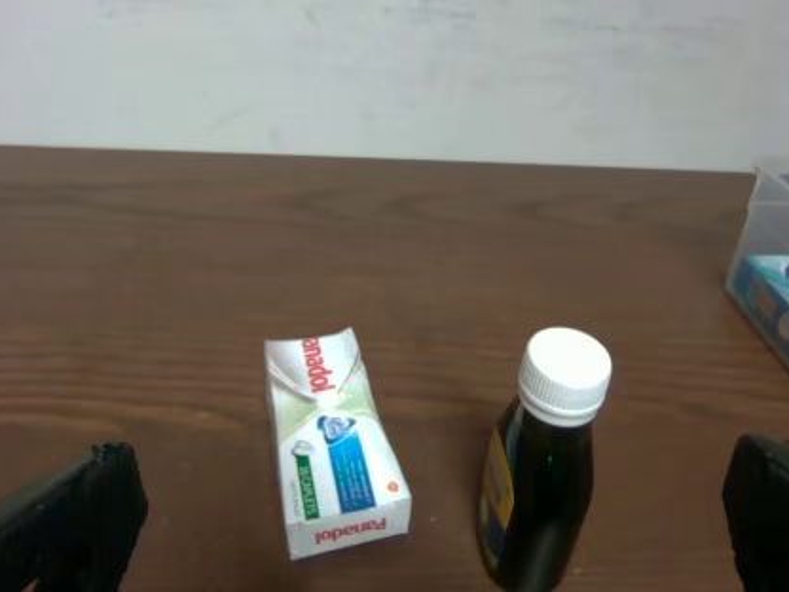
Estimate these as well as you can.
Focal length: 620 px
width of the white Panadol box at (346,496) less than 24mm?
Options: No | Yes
No
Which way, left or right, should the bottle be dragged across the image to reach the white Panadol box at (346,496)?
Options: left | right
left
